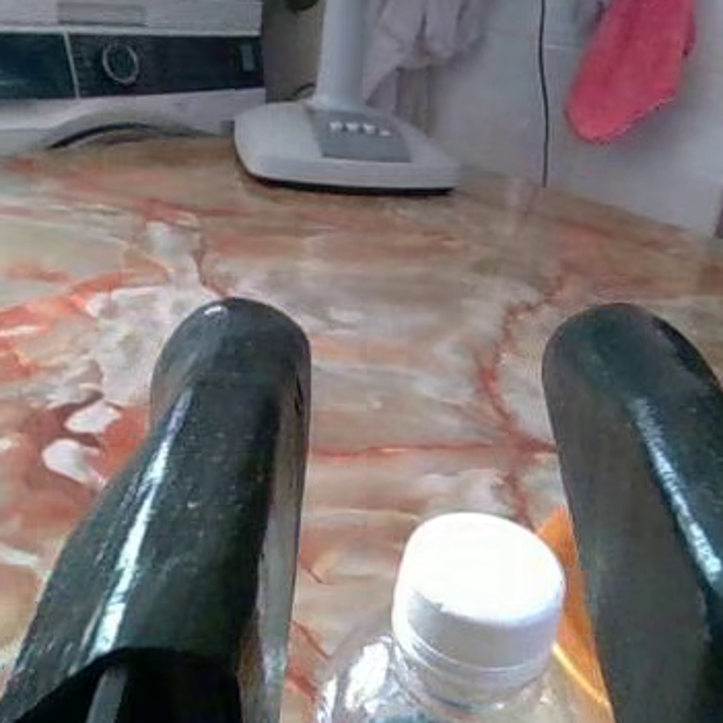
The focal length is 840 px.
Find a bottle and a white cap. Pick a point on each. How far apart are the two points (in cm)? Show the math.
Bottle: at (441, 703), depth ≈ 15.0 cm
White cap: at (478, 594), depth ≈ 14.6 cm
Gap in the image plane ≈ 2.2 cm
Depth gap = 15.0 − 14.6 = 0.4 cm
Straight-line distance = √(gap in the image plane² + depth gap²) = √(2.2² + 0.4²) = 2.2 cm
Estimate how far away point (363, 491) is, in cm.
39.8
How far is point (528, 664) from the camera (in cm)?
14.8
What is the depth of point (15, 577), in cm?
32.0
